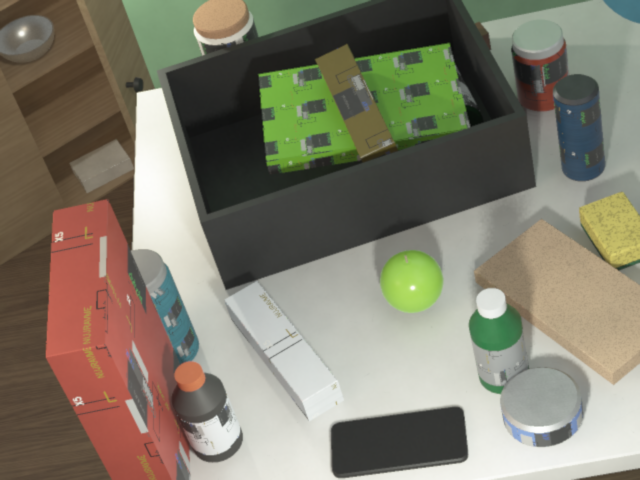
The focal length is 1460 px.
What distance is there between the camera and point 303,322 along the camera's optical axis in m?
1.718

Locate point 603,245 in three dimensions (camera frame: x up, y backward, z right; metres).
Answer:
(-0.006, -1.666, 0.323)

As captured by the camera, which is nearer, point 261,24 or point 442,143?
point 442,143

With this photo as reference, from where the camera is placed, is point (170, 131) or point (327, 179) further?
point (170, 131)

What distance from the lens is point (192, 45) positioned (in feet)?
7.258

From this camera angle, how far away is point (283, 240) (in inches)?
68.69

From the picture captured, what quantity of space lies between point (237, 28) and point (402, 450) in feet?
2.099

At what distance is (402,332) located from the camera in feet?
5.502

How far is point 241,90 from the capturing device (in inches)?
76.63

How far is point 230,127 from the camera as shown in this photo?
77.81 inches

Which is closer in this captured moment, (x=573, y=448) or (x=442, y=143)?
(x=573, y=448)

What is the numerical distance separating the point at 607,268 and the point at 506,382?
19.0cm

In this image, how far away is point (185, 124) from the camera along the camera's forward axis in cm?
196.2

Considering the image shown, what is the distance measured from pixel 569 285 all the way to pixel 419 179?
0.727ft

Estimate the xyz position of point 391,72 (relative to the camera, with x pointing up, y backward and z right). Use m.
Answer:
(0.210, -1.833, 0.090)

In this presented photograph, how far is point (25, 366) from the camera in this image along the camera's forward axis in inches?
111.40

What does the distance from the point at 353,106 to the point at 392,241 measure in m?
0.170
